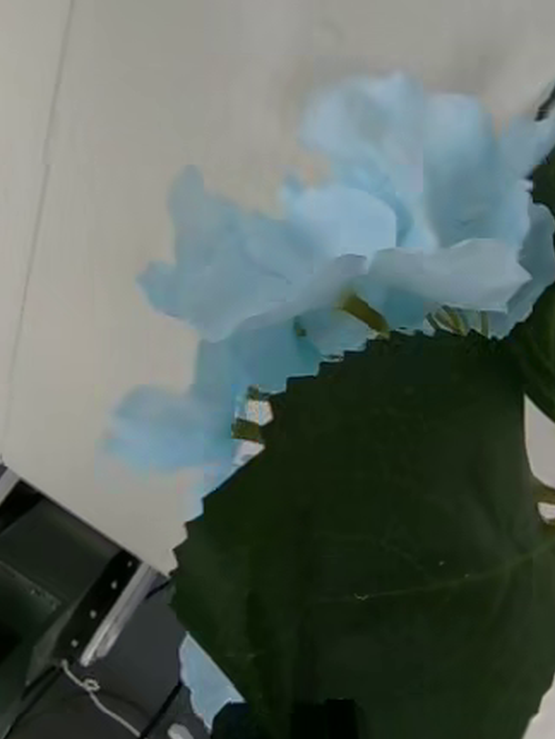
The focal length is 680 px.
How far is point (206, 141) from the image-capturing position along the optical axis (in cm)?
23.6

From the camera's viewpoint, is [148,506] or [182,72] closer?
[182,72]

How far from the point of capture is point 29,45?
0.24m

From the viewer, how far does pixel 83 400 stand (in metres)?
0.35

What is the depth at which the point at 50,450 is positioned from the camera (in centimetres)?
39.3

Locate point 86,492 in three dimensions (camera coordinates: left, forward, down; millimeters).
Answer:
(115, 403, 74)

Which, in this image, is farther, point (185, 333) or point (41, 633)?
point (41, 633)

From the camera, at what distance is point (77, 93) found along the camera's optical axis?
0.25m

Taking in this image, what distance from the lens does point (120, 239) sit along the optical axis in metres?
0.28

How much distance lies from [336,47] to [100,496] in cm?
28.9

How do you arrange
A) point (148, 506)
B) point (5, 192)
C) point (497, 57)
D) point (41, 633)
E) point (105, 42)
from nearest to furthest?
point (497, 57), point (105, 42), point (5, 192), point (148, 506), point (41, 633)

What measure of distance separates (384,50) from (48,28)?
0.12 meters

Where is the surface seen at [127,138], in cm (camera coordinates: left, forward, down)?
(5.5, 24.8, -8.5)

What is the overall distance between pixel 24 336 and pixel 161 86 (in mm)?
163

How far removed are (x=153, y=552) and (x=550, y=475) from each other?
0.25 m

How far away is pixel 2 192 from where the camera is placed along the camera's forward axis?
29.0 centimetres

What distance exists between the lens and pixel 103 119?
0.25 metres

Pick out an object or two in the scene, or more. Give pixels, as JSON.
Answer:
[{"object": "broad dark green leaf", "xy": [391, 556]}]
